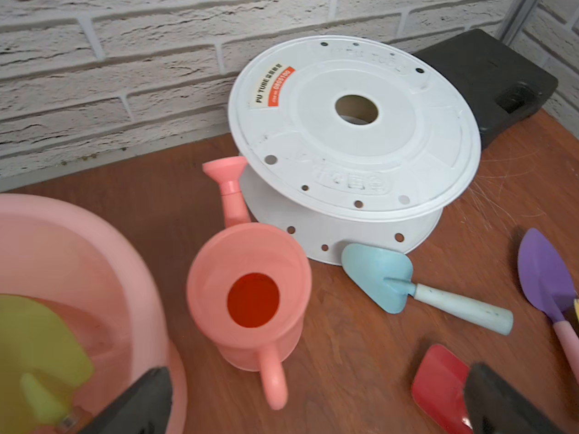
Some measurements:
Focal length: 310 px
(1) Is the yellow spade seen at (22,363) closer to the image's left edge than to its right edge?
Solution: Yes.
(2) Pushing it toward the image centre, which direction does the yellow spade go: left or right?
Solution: Right.
